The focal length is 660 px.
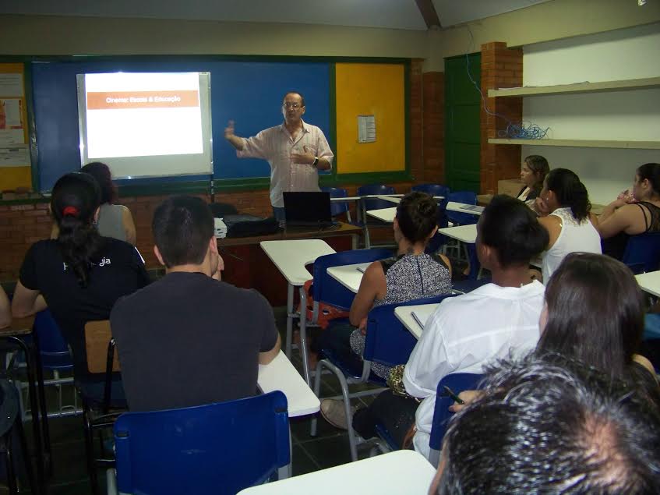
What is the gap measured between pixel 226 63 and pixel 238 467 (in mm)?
5972

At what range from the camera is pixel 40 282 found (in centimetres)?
242

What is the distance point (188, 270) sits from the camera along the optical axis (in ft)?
6.15

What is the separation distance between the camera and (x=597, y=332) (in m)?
1.30

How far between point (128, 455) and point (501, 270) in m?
1.18

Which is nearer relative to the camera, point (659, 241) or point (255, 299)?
point (255, 299)

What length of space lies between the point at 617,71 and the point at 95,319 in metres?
5.01

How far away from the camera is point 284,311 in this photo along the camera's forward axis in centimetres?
519

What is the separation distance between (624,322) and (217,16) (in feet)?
20.9

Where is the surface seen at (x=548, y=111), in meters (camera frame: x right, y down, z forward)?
(2.19, -1.37, 6.57)

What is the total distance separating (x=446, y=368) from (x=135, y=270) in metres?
1.29

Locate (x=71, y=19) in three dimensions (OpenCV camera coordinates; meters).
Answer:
(-2.50, -2.21, 6.34)

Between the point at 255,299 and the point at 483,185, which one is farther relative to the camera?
the point at 483,185

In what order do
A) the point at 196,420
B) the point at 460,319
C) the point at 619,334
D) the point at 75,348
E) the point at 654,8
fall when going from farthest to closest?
the point at 654,8, the point at 75,348, the point at 460,319, the point at 196,420, the point at 619,334

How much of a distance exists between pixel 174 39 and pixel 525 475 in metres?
6.84

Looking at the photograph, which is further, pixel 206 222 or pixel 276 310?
pixel 276 310

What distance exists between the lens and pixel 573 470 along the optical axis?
1.67 feet

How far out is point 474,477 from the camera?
1.78ft

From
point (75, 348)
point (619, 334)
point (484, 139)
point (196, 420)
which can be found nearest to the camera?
point (619, 334)

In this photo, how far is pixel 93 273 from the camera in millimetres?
2445

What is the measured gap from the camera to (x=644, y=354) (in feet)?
8.39

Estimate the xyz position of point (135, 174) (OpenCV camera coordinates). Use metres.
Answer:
(-1.99, -0.75, 6.71)

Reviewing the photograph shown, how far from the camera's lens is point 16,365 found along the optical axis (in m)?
2.88
